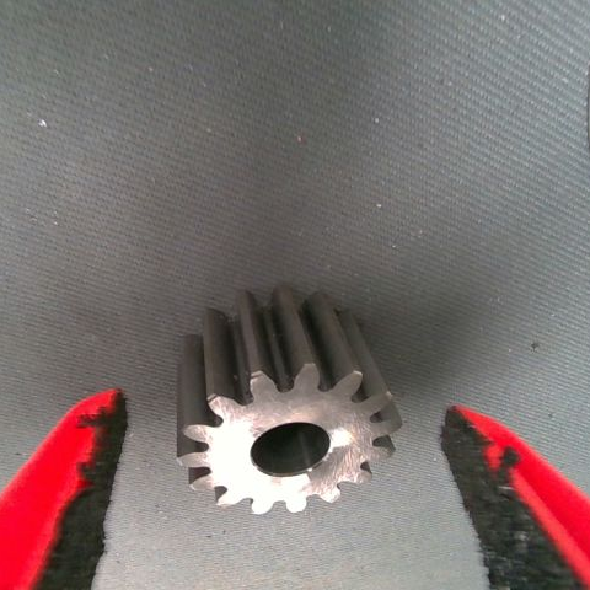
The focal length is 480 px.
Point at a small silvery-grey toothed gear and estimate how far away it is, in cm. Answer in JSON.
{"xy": [287, 403], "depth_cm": 8.1}
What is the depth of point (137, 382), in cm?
10.7
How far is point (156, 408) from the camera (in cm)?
11.3
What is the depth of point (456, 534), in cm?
16.3
